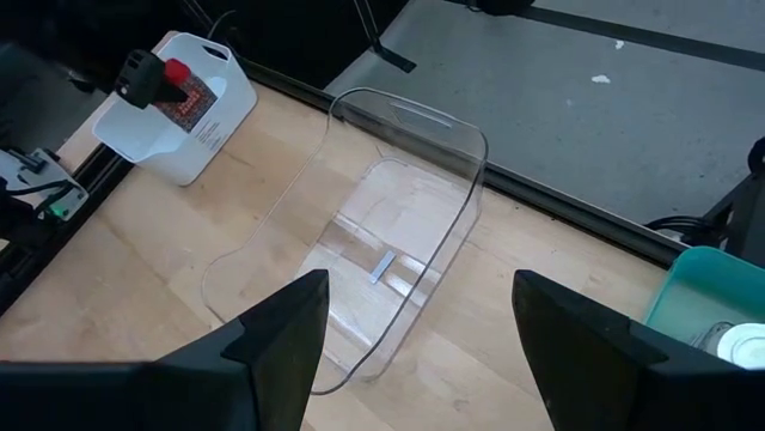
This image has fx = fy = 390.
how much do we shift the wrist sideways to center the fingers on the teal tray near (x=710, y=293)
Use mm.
Right 263 mm
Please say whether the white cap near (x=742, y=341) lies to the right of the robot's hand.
Yes
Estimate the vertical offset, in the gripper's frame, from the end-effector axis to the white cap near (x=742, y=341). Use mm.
Down 88 mm
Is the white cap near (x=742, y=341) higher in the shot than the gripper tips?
No
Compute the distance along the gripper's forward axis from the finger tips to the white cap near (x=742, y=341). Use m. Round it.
Roughly 0.09 m
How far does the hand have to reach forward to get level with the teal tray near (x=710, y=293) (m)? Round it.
Roughly 0.18 m
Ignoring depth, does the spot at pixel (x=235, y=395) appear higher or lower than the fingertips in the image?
Lower
